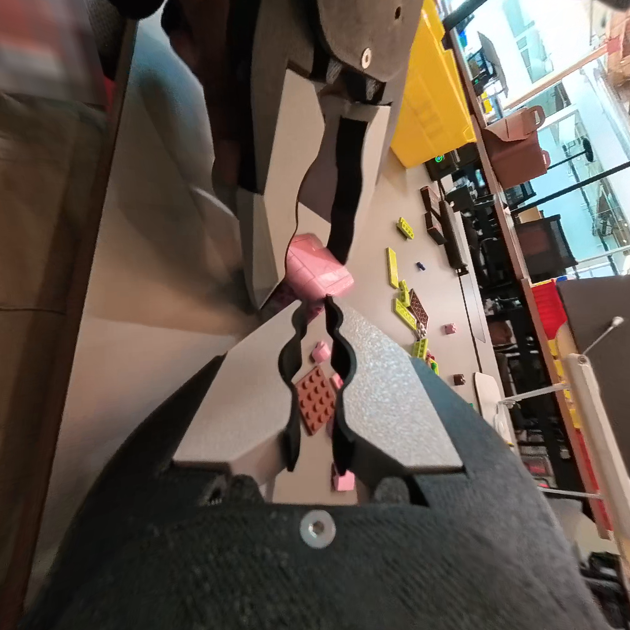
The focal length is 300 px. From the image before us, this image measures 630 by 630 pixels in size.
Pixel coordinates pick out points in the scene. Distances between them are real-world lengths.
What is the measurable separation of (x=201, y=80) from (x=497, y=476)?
17.5 cm

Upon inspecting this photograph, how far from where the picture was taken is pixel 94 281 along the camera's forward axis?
0.114 m

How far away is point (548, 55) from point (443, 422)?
24.310ft

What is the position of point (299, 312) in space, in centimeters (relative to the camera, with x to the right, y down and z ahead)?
(-0.6, -0.1, 11.9)

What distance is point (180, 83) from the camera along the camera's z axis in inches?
6.82

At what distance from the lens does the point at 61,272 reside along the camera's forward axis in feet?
0.555

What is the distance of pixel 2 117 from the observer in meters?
0.166

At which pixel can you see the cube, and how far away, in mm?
(317, 270), 169 mm

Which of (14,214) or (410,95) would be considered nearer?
(14,214)

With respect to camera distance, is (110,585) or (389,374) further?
(389,374)

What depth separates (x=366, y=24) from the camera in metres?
0.110

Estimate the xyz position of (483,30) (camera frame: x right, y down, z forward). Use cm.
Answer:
(257.9, -430.3, 460.7)

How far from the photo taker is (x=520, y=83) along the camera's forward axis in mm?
4904

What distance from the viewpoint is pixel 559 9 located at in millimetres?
4626

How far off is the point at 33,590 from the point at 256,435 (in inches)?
3.26

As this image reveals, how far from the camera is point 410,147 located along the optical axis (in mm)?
453

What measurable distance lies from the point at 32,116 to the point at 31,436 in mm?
186

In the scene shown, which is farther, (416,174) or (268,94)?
(416,174)

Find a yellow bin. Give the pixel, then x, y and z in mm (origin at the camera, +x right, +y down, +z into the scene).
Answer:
(431, 98), at (150, -273, 383)
